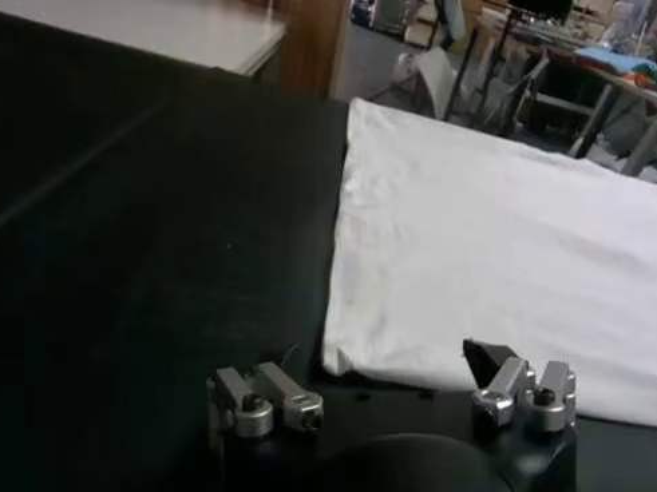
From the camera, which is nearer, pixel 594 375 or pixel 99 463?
pixel 99 463

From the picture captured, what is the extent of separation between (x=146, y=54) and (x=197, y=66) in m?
0.067

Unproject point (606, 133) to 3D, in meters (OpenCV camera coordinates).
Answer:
(2.026, -0.823, 3.015)

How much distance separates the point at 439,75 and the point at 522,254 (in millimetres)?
3095

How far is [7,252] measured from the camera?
0.271 meters

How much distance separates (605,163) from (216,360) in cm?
295.3

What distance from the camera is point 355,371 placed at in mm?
242

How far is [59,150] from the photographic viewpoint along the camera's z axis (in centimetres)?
37.0

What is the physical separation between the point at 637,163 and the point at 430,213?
66.17 inches

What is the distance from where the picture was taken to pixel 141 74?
1.753ft

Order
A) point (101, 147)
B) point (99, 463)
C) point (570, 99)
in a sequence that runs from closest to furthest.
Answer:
1. point (99, 463)
2. point (101, 147)
3. point (570, 99)

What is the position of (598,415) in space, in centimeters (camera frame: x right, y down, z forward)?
(16.4, 10.2, 25.0)

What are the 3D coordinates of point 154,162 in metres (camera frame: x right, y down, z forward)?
(-0.145, -0.070, 0.384)

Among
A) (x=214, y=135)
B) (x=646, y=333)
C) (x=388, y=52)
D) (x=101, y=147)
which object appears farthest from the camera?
(x=388, y=52)

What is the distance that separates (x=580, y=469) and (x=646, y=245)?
1.090 ft

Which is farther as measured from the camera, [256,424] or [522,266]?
[522,266]

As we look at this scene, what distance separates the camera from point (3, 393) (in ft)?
0.665

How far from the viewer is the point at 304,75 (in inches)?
43.23

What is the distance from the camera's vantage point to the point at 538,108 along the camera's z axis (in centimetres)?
370.5

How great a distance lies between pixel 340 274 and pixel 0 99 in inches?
13.92

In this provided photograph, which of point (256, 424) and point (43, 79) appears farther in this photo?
point (43, 79)

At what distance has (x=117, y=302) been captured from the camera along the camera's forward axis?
0.255 m

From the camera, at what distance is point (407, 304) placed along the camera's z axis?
29.8 centimetres
